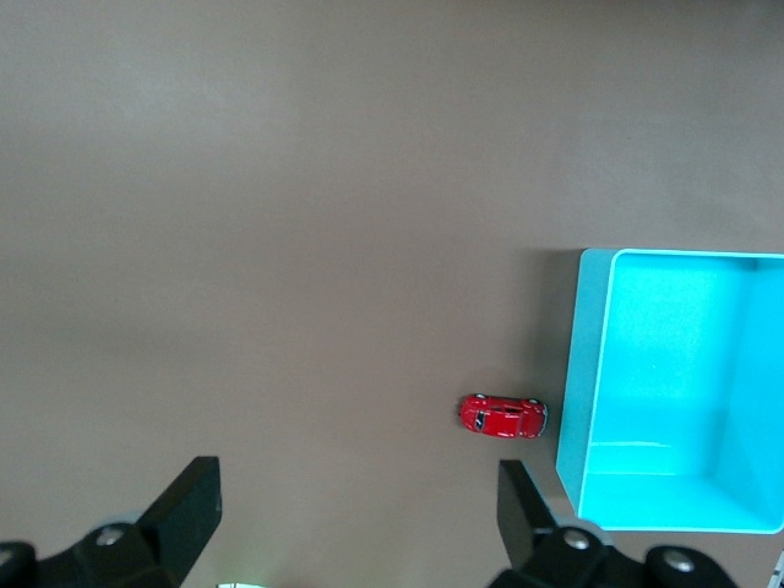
Query: After spinning the image half a turn, is the blue box @ <670, 446> on the left-hand side?
1. no
2. yes
Result: 2
Query: If we cropped this photo down to only its right half, would the blue box @ <670, 446> still be in it?
1. yes
2. no
Result: 1
